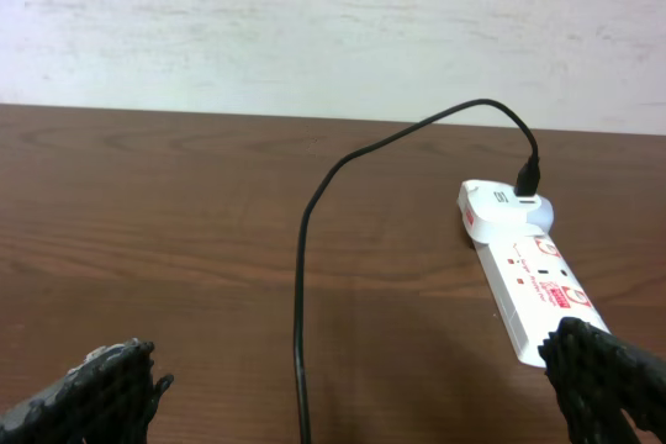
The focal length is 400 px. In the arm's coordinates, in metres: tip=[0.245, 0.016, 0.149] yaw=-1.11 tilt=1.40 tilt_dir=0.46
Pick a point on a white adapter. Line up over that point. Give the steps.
White adapter: pixel (535, 287)
Spot straight below the gripper: below the image
Error right in the image ~ 0.145 m
Error up in the image ~ 0.150 m
Image right, in the arm's axes = (cos(yaw), sin(yaw)) = (cos(-1.11), sin(-1.11)) = (0.445, -0.896)
Image up, in the arm's axes = (-sin(yaw), cos(yaw)) = (0.896, 0.445)
Move = error right * image right + error up * image up = 0.145 * (0.445, -0.896) + 0.150 * (0.896, 0.445) = (0.199, -0.063) m
Goal = tip + move = (0.245, 0.016) + (0.199, -0.063) = (0.444, -0.047) m
Length of the move = sqrt(0.199**2 + (-0.063)**2) = 0.209 m
Lined up before the move (within 0.02 m)? 0.209 >= 0.02, so no
